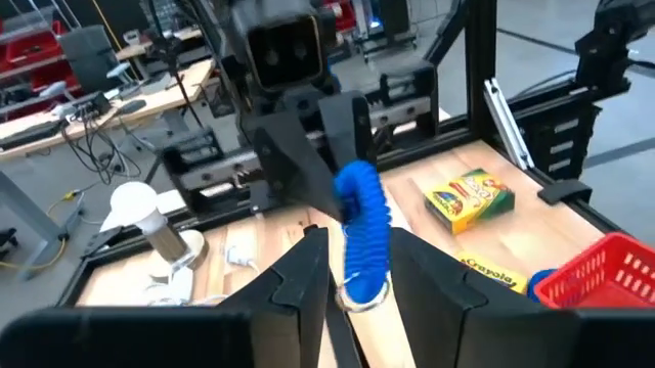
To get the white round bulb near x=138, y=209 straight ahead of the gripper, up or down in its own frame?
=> down
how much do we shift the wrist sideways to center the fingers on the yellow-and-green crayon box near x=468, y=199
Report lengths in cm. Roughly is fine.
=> right by 17 cm
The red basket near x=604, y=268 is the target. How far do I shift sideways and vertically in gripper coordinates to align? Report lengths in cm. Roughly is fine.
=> right by 26 cm and down by 13 cm
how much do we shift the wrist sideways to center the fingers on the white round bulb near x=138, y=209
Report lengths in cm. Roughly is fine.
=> left by 28 cm
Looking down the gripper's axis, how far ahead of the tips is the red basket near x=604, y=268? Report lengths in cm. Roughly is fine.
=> about 18 cm
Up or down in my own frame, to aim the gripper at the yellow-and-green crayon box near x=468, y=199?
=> down
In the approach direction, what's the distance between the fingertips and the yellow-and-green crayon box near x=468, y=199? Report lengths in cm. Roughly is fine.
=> about 31 cm
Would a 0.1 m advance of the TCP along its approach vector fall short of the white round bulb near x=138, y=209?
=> yep
